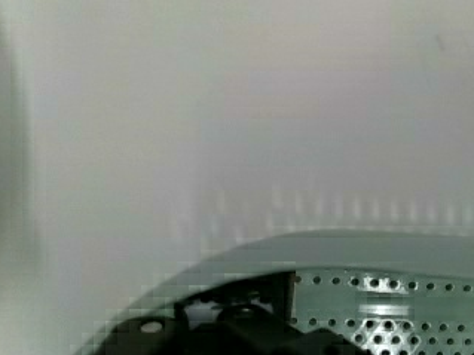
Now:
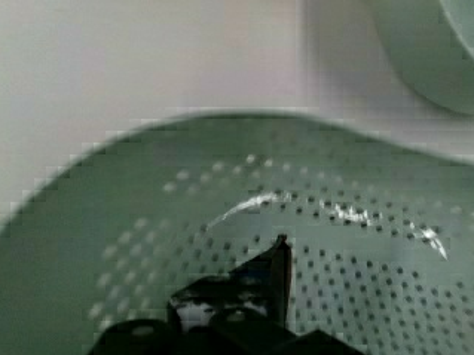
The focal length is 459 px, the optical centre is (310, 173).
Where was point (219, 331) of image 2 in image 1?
on the gripper
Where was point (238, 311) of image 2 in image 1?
on the gripper
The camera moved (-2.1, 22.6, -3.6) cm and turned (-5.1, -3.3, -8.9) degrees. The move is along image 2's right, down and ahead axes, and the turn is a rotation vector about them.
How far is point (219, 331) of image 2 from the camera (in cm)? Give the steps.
Match in image 1: it moves with the camera, so can't triangulate
Depth: about 9.9 cm
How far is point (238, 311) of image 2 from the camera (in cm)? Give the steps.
Match in image 1: it moves with the camera, so can't triangulate
Depth: about 10.4 cm
